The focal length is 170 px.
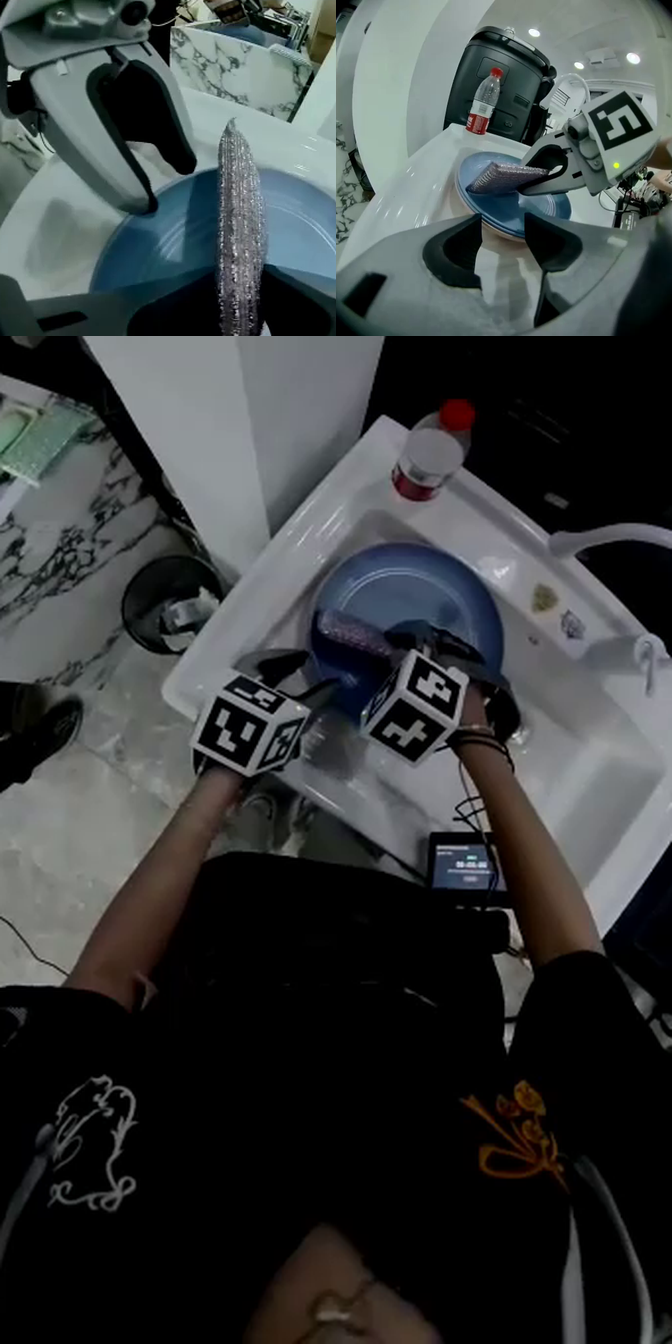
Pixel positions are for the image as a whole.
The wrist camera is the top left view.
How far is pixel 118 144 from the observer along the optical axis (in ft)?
0.330

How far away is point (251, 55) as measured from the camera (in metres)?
0.409

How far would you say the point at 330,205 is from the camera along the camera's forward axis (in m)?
0.116

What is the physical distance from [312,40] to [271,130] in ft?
3.783

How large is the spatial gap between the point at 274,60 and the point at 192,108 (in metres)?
0.372

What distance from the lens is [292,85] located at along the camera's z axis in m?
0.391

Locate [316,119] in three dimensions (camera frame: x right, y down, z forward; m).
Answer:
(0.243, -0.093, 0.214)

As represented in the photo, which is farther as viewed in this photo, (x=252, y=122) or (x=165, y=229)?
(x=252, y=122)

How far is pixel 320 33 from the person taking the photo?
611 millimetres

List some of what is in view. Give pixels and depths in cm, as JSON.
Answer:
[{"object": "scrubber", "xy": [242, 232], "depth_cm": 7.9}]

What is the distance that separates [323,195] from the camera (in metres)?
0.122

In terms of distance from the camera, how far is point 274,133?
0.182 m

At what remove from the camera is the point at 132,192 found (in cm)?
10.2

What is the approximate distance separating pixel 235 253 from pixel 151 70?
0.138 m

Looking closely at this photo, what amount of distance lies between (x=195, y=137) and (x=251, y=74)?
0.408 m

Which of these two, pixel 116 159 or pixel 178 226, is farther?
pixel 178 226

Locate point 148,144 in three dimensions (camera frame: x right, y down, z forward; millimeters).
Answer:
(-23, -26, 209)
